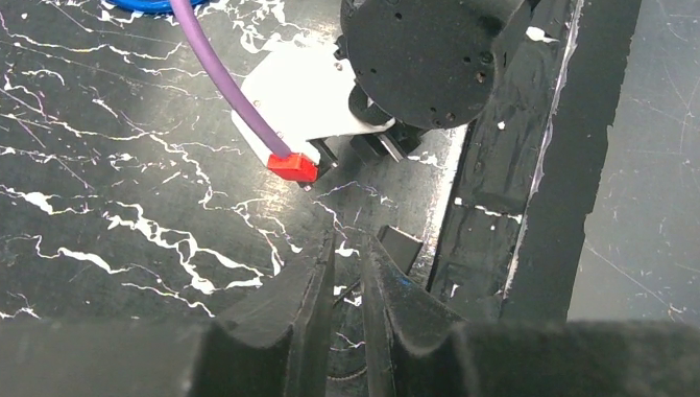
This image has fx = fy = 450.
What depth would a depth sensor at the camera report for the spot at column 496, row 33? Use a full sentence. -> The distance between the lens and the spot at column 496, row 33 is 13.7 cm.
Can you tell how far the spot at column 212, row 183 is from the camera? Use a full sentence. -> The spot at column 212, row 183 sits 39.3 cm from the camera.
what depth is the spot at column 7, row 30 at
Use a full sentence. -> The camera sees the spot at column 7, row 30 at a depth of 40.1 cm.
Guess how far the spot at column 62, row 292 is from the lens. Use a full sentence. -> As far as I can tell, the spot at column 62, row 292 is 38.7 cm from the camera.
